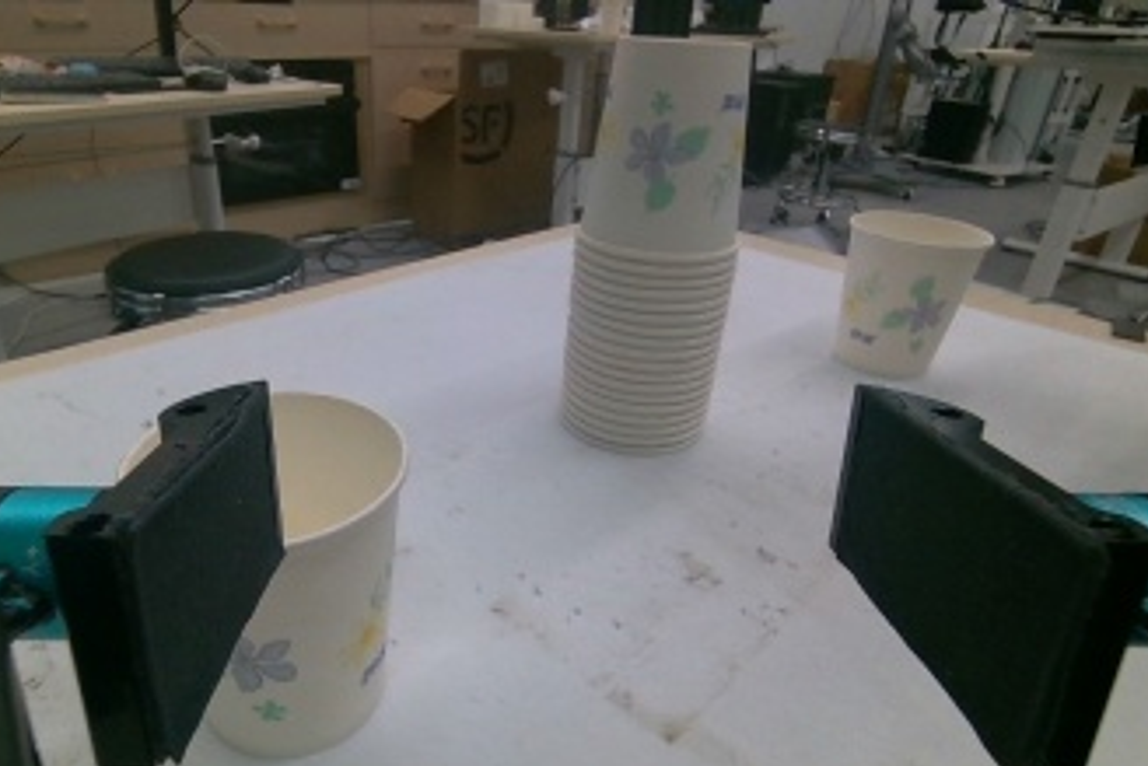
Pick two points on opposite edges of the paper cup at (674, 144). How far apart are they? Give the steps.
Physical size ≈ 5.7 cm
Endpoints: (599, 138), (742, 150)
Size in the image = sqrt((742 - 599)^2 + (150 - 138)^2) = 144 px
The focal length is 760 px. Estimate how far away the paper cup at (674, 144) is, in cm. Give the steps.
Depth = focal length * physical size / size in the image = 760 * 5.7 / 144 = 30.1 cm
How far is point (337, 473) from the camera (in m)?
0.218
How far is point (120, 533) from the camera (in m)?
0.067
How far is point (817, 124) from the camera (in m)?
3.408
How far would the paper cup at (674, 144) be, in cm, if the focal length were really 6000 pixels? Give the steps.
Depth = focal length * physical size / size in the image = 6000 * 5.7 / 144 = 237.5 cm
